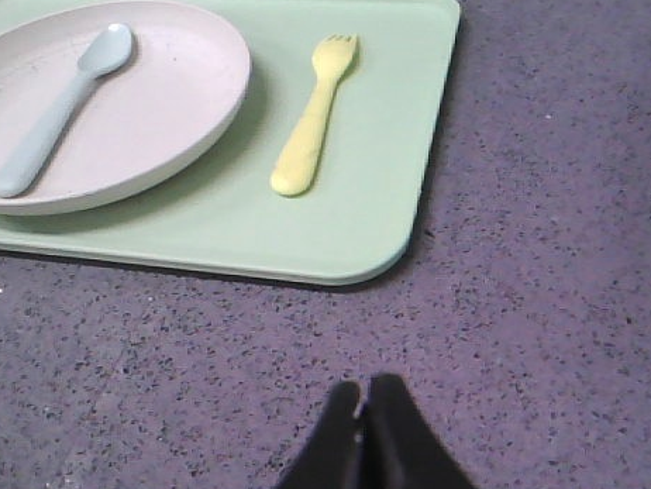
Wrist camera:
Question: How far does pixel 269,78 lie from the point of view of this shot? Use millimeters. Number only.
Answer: 447

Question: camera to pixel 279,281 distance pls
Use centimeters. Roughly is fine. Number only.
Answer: 33

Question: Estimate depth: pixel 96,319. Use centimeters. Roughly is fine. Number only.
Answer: 33

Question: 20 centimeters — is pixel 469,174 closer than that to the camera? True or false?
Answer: false

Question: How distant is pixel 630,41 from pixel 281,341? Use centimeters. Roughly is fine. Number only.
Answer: 30

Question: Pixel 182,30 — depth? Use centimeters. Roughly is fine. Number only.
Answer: 47

